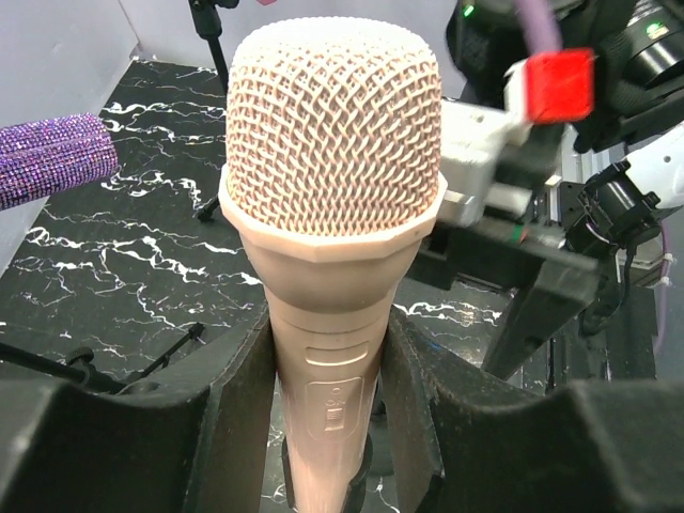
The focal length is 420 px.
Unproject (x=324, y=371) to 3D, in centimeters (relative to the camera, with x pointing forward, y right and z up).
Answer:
(11.6, -0.3, -3.1)

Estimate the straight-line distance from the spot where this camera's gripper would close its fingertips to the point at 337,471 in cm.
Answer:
6.1

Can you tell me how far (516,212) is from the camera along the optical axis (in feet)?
0.56

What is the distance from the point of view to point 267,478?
45.7cm

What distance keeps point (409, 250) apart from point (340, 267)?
0.02 meters

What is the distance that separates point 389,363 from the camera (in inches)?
4.38

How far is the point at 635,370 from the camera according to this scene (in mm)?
496

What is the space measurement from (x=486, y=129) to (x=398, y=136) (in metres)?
0.06

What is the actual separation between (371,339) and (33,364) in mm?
298

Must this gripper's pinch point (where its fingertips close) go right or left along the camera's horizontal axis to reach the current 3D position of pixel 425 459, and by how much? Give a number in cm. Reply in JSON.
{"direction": "right", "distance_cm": 1.7}

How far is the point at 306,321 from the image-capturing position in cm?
10.1

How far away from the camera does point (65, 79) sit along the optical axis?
638mm

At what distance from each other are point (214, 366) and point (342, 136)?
0.172 ft

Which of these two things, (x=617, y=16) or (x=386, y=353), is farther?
(x=617, y=16)

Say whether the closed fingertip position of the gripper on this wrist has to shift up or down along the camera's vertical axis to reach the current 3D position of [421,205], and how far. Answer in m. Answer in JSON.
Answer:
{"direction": "up", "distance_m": 0.029}

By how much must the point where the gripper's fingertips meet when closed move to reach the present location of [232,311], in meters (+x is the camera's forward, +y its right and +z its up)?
(0.394, -0.130, -0.049)

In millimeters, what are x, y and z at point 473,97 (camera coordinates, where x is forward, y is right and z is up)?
(203, 68, 79)

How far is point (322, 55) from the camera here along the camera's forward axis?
71mm

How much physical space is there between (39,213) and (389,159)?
709 mm

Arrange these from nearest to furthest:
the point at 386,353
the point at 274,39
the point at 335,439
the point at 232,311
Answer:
the point at 274,39
the point at 386,353
the point at 335,439
the point at 232,311

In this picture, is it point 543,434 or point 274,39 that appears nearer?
point 543,434

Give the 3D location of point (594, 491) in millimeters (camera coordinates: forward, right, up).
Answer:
(32, 20, -18)

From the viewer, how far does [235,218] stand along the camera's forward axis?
0.08m

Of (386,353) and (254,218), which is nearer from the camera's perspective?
(254,218)

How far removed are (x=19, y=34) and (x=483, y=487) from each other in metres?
0.75

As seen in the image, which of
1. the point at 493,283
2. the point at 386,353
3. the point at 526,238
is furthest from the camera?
the point at 493,283

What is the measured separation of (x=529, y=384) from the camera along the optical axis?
0.50 m
